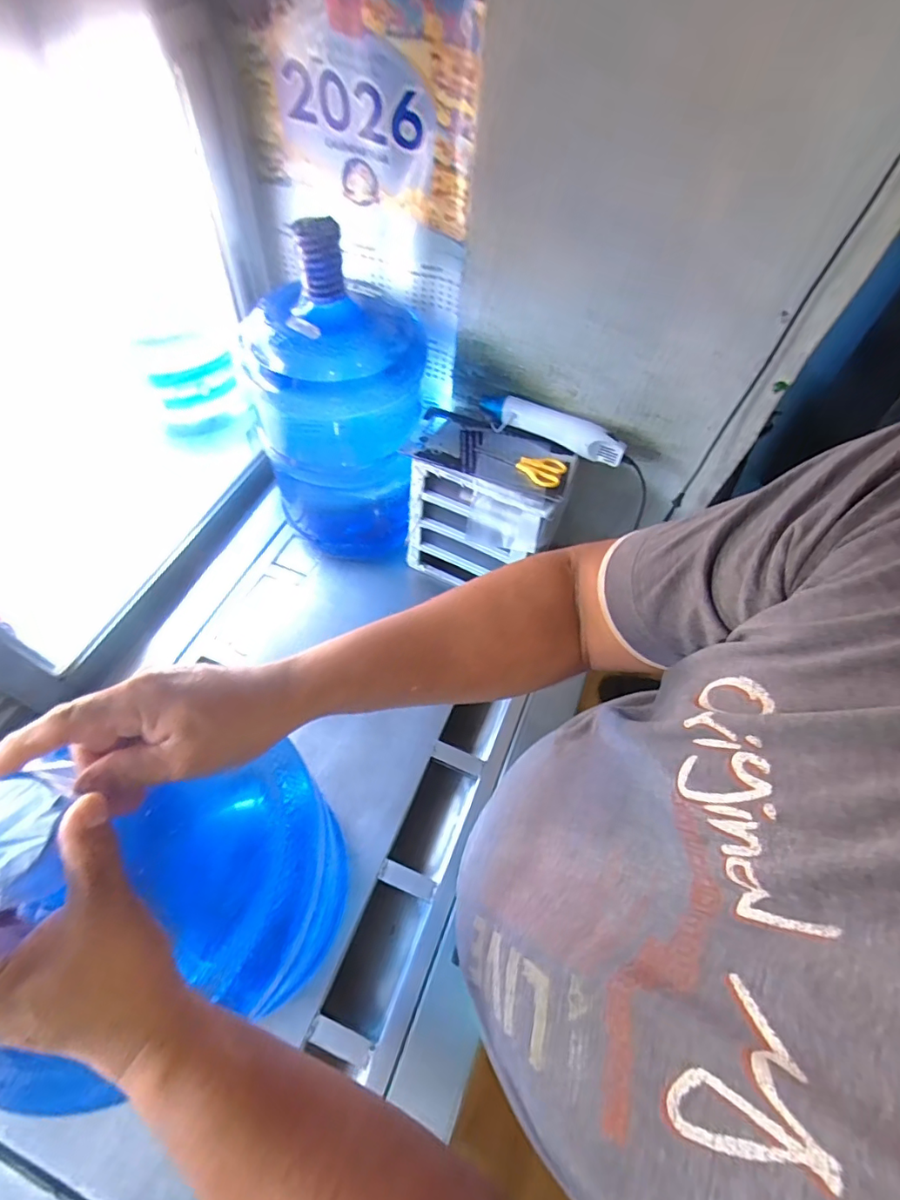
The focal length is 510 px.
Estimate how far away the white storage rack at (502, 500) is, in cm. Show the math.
Endpoints: (452, 414), (452, 587)
Actual size ≈ 28.3 cm
Apparent size = 587 - 414 = 173 px
Depth = focal length · actual size / apparent size = 510 · 28.3 / 173 = 83.4 cm
